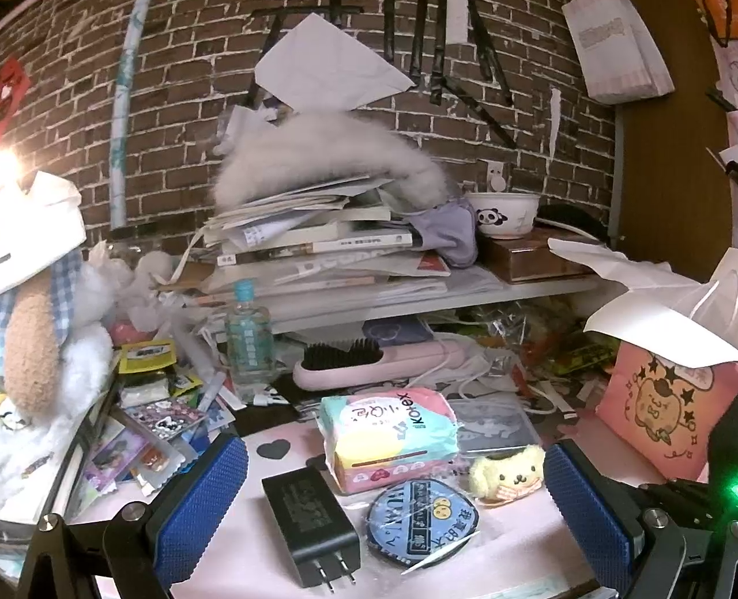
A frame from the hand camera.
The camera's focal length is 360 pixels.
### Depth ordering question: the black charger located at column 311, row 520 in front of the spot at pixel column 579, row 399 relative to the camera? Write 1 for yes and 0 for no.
1

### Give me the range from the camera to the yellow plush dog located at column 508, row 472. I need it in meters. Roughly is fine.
0.22 m

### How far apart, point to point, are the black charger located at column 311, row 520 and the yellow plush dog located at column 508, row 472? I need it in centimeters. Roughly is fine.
14 cm

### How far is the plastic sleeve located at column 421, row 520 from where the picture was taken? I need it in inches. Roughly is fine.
7 in

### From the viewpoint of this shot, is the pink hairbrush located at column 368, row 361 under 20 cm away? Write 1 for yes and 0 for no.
0

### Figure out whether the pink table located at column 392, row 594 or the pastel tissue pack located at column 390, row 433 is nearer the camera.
The pink table

